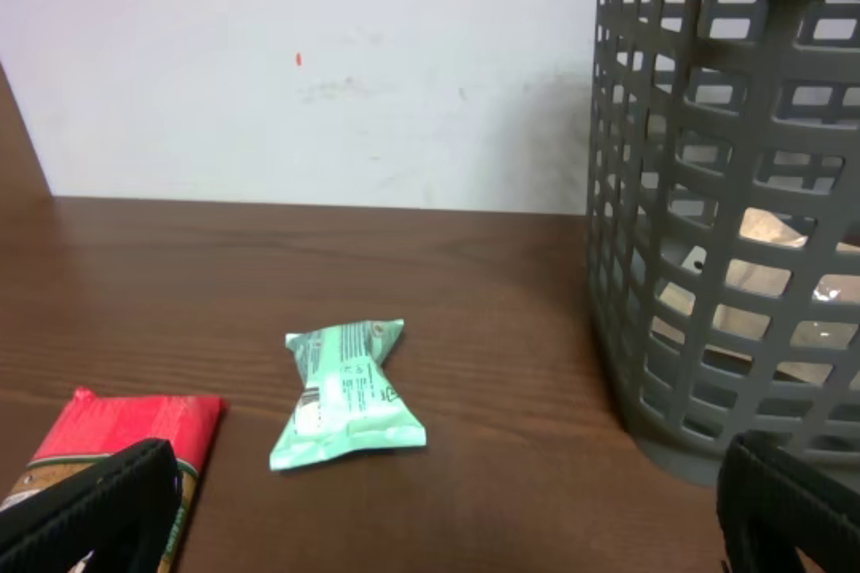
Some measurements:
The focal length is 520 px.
### What move in the gripper's own frame would carry the fingertips to the dark grey basket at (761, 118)? (Unit: cm)
Right: 11.7cm; up: 4.6cm; forward: 11.3cm

### Gripper fingertips — closer to the red packet at (102, 423) or the mint-green packet at (350, 415)?
The mint-green packet

